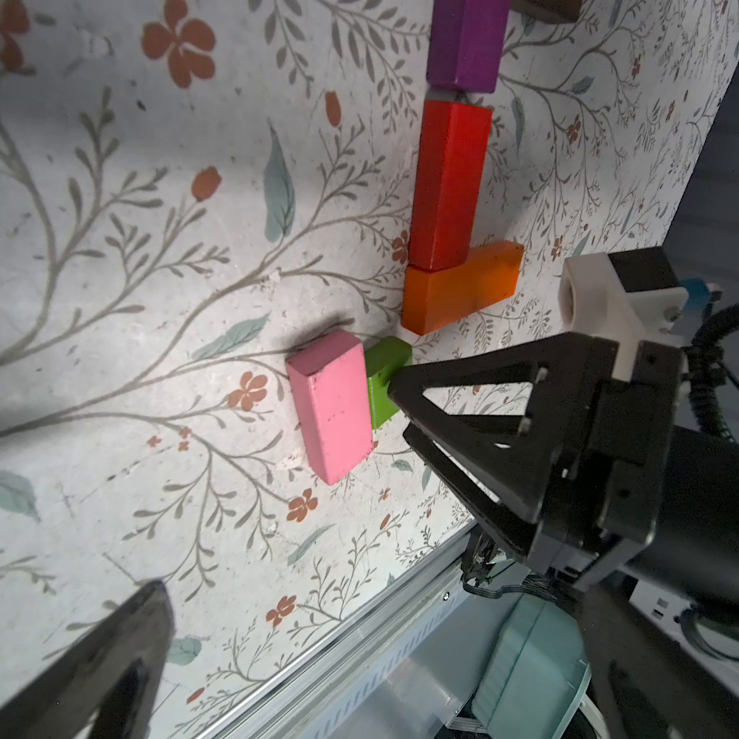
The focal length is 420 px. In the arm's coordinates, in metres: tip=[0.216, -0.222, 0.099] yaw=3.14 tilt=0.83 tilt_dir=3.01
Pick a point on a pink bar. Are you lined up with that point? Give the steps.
Pink bar: pixel (329, 380)
Where the gripper would land if lowered vertically: (203, 435)
Gap right in the image ≈ 0.043 m
Gap up in the image ≈ 0.007 m
Image right, in the arm's axes = (cos(yaw), sin(yaw)) = (cos(3.14), sin(3.14)) = (-1.000, 0.002)
Image up, in the arm's axes = (-sin(yaw), cos(yaw)) = (-0.002, -1.000)
Move = gap right × image right + gap up × image up = 0.043 × (-1.000, 0.002) + 0.007 × (-0.002, -1.000) = (-0.043, -0.007) m
Target = tip + move = (0.216, -0.222) + (-0.043, -0.007) = (0.173, -0.229) m
Length of the move = √((-0.043)² + (-0.007)²) = 0.044 m
Lined up (within 0.02 m)? 0.044 ≥ 0.02, so no
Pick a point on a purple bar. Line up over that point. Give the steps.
Purple bar: pixel (468, 26)
Where the gripper would land if lowered vertically: (203, 435)
Gap right in the image ≈ 0.114 m
Gap up in the image ≈ 0.110 m
Image right, in the arm's axes = (cos(yaw), sin(yaw)) = (cos(3.14), sin(3.14)) = (-1.000, 0.002)
Image up, in the arm's axes = (-sin(yaw), cos(yaw)) = (-0.002, -1.000)
Move = gap right × image right + gap up × image up = 0.114 × (-1.000, 0.002) + 0.110 × (-0.002, -1.000) = (-0.114, -0.110) m
Target = tip + move = (0.216, -0.222) + (-0.114, -0.110) = (0.102, -0.332) m
Length of the move = √((-0.114)² + (-0.110)²) = 0.158 m
Already lined up (within 0.02 m)? 0.158 ≥ 0.02, so no
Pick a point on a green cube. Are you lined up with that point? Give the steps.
Green cube: pixel (390, 355)
Where the gripper would land if lowered vertically: (203, 435)
Gap right in the image ≈ 0.082 m
Gap up in the image ≈ 0.000 m
Image right, in the arm's axes = (cos(yaw), sin(yaw)) = (cos(3.14), sin(3.14)) = (-1.000, 0.002)
Image up, in the arm's axes = (-sin(yaw), cos(yaw)) = (-0.002, -1.000)
Move = gap right × image right + gap up × image up = 0.082 × (-1.000, 0.002) + 0.000 × (-0.002, -1.000) = (-0.082, 0.000) m
Target = tip + move = (0.216, -0.222) + (-0.082, 0.000) = (0.134, -0.222) m
Length of the move = √((-0.082)² + 0.000²) = 0.082 m
Lined up (within 0.02 m)? 0.082 ≥ 0.02, so no
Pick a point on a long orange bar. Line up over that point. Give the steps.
Long orange bar: pixel (448, 294)
Where the gripper would land if lowered vertically: (203, 435)
Gap right in the image ≈ 0.117 m
Gap up in the image ≈ 0.018 m
Image right, in the arm's axes = (cos(yaw), sin(yaw)) = (cos(3.14), sin(3.14)) = (-1.000, 0.002)
Image up, in the arm's axes = (-sin(yaw), cos(yaw)) = (-0.002, -1.000)
Move = gap right × image right + gap up × image up = 0.117 × (-1.000, 0.002) + 0.018 × (-0.002, -1.000) = (-0.117, -0.018) m
Target = tip + move = (0.216, -0.222) + (-0.117, -0.018) = (0.099, -0.240) m
Length of the move = √((-0.117)² + (-0.018)²) = 0.118 m
Already lined up (within 0.02 m)? 0.118 ≥ 0.02, so no
